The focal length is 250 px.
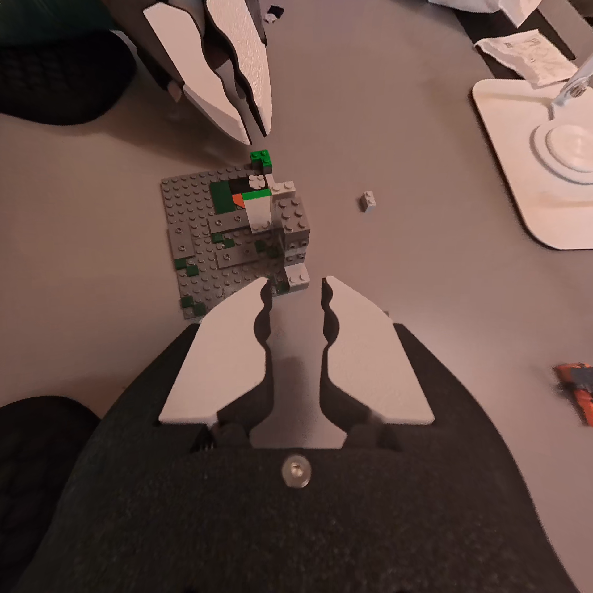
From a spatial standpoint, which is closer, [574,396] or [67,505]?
[67,505]

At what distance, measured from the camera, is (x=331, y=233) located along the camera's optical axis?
22.1 cm

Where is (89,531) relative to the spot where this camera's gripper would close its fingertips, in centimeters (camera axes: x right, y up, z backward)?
(-3.7, -5.0, 10.0)

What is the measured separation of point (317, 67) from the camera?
28.9 cm

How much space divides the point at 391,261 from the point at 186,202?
185 millimetres

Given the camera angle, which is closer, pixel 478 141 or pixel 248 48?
pixel 248 48

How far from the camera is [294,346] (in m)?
0.19

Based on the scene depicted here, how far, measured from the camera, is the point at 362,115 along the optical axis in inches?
10.59

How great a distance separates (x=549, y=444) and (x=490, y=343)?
0.08 m

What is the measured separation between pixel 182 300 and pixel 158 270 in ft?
0.12

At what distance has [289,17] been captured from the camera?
31.5 cm

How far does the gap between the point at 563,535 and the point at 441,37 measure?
51.7cm

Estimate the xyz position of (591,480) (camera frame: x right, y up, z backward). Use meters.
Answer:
(0.203, -0.127, -0.172)

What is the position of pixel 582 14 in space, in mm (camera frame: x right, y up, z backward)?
(1994, 1964, -1734)

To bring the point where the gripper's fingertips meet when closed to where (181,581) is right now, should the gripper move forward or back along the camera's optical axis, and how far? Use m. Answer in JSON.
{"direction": "back", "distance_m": 0.107}

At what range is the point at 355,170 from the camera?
0.24m

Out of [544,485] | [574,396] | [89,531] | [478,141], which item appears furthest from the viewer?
[478,141]

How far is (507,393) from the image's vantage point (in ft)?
0.61

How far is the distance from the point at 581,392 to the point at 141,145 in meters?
0.42

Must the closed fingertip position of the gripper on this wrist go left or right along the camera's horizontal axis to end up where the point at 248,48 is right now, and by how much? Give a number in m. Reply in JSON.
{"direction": "left", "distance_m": 0.035}

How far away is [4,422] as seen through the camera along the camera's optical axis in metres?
0.15

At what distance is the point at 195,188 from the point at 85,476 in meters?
0.22

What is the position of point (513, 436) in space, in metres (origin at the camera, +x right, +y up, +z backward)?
(0.155, -0.100, -0.177)

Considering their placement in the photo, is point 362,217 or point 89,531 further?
point 362,217

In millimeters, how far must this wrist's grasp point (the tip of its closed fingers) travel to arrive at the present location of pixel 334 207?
118

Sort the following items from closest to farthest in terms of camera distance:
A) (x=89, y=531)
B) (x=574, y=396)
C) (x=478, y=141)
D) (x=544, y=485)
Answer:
(x=89, y=531), (x=544, y=485), (x=574, y=396), (x=478, y=141)

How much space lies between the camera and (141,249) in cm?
20.3
